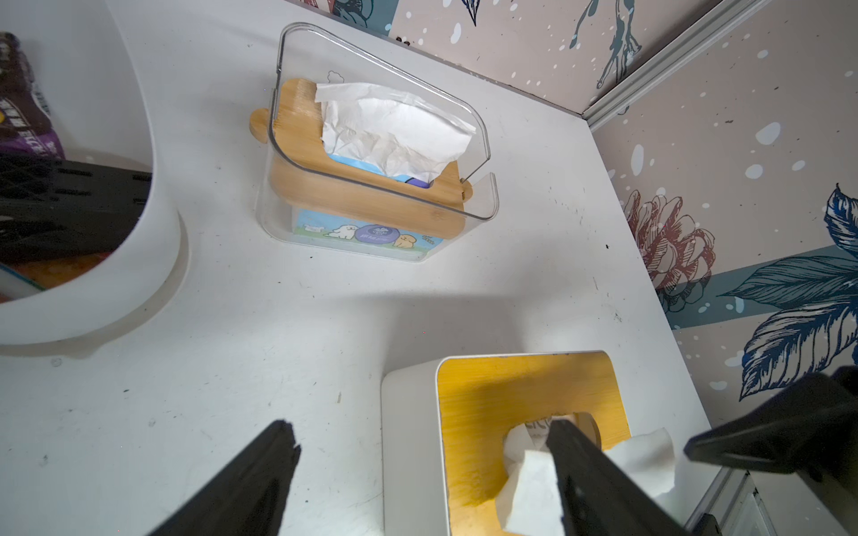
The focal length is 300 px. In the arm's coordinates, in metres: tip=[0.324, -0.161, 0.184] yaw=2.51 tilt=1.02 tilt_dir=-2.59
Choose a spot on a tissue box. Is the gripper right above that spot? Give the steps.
Tissue box: at (317, 192)
Spot straight below the gripper: (305, 421)
Gap right in the image ≈ -0.030 m, ignoring height (the point only appears right of the landing spot because of the viewpoint)
Gap up in the image ≈ 0.133 m
Image right, in the arm's axes = (cos(yaw), sin(yaw)) = (cos(2.51), sin(2.51)) = (-0.807, 0.590)
Image up, in the arm's axes = (-sin(yaw), cos(yaw)) = (-0.590, -0.807)
Move = gap right × image right + gap up × image up = -0.030 × (-0.807, 0.590) + 0.133 × (-0.590, -0.807) = (-0.054, -0.125) m
Target = tip + move = (0.324, -0.161) + (-0.054, -0.125) = (0.270, -0.286) m
Distance to move = √((-0.054)² + (-0.125)²) = 0.136 m
Lined up (within 0.02 m)? 0.136 ≥ 0.02, so no
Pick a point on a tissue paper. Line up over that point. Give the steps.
Tissue paper: at (385, 129)
Spot straight below the gripper: (305, 421)
Gap right in the image ≈ 0.007 m
Gap up in the image ≈ 0.189 m
Image right, in the arm's axes = (cos(yaw), sin(yaw)) = (cos(2.51), sin(2.51)) = (-0.807, 0.590)
Image up, in the arm's axes = (-sin(yaw), cos(yaw)) = (-0.590, -0.807)
Move = gap right × image right + gap up × image up = 0.007 × (-0.807, 0.590) + 0.189 × (-0.590, -0.807) = (-0.117, -0.148) m
Target = tip + move = (0.324, -0.161) + (-0.117, -0.148) = (0.207, -0.309) m
Distance to move = √((-0.117)² + (-0.148)²) = 0.189 m
Lined up already (within 0.02 m)? 0.189 ≥ 0.02, so no
